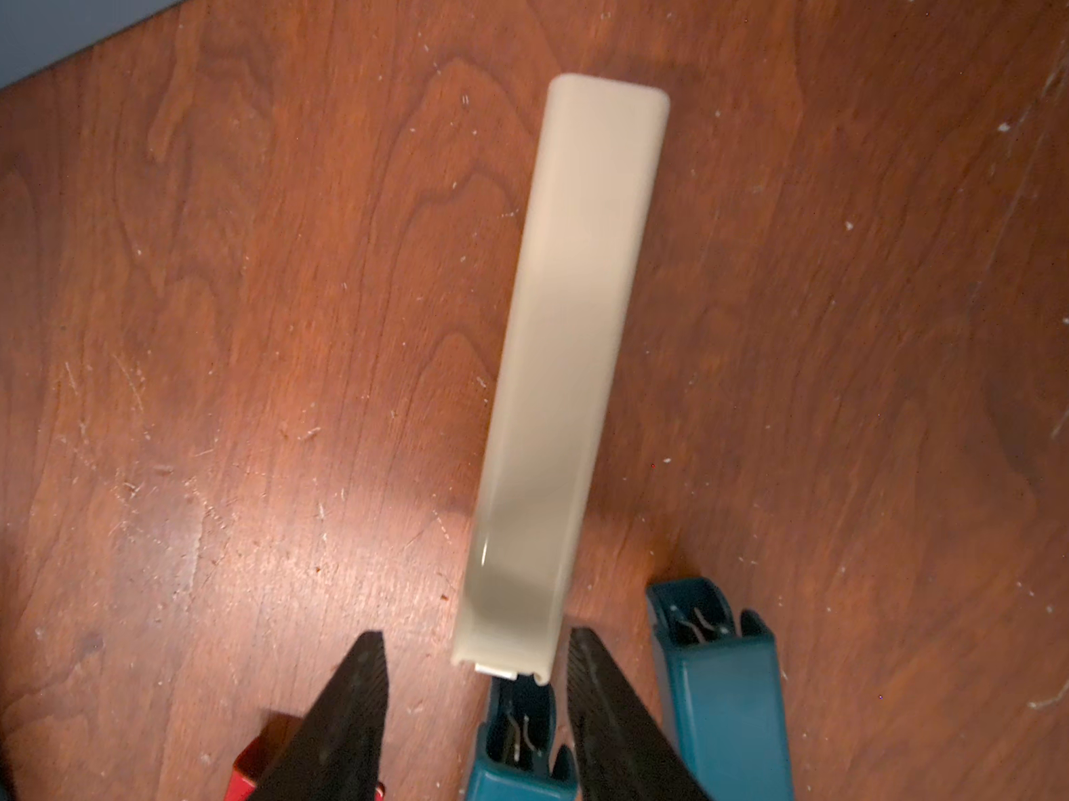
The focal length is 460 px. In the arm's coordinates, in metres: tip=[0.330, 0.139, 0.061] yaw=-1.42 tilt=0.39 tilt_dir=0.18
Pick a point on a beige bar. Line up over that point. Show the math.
Beige bar: pixel (604, 120)
Going straight down, the gripper lands at: (491, 614)
Gap right in the image ~ 0.024 m
Gap up in the image ~ 0.108 m
Image right, in the arm's axes = (cos(yaw), sin(yaw)) = (cos(-1.42), sin(-1.42)) = (0.150, -0.989)
Image up, in the arm's axes = (-sin(yaw), cos(yaw)) = (0.989, 0.150)
Move = gap right * image right + gap up * image up = 0.024 * (0.150, -0.989) + 0.108 * (0.989, 0.150) = (0.110, -0.008) m
Goal = tip + move = (0.330, 0.139) + (0.110, -0.008) = (0.440, 0.131) m
Distance to move = sqrt(0.110**2 + (-0.008)**2) = 0.110 m
Already lined up (within 0.02 m)? 0.110 >= 0.02, so no
